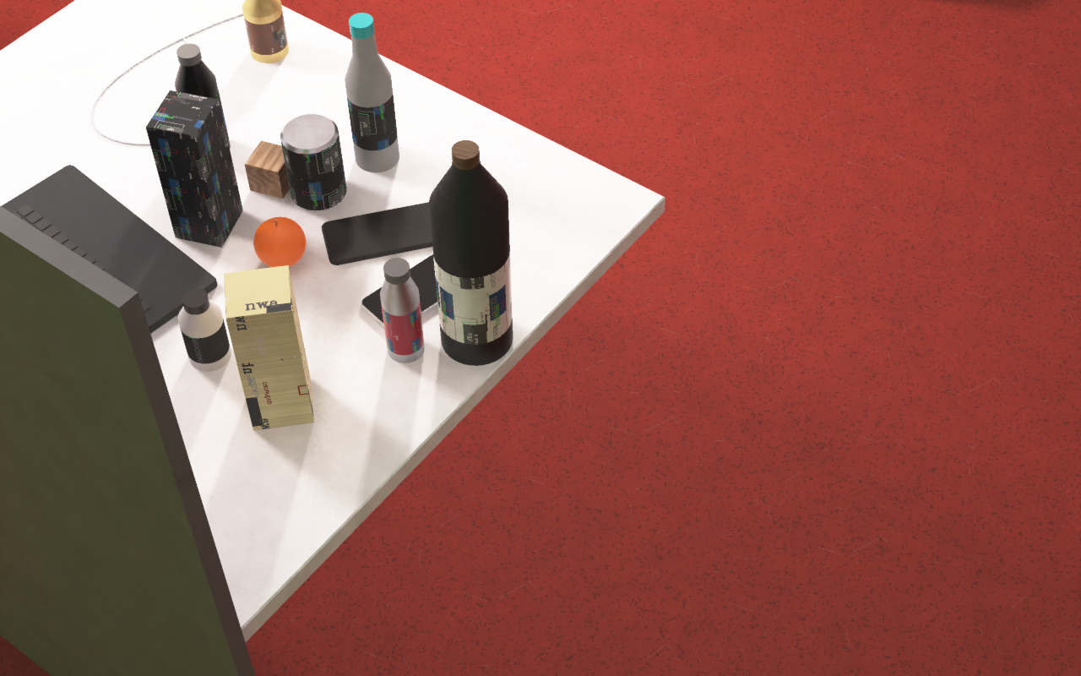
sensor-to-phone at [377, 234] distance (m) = 2.01
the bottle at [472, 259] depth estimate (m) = 1.74
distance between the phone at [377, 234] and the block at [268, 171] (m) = 0.17
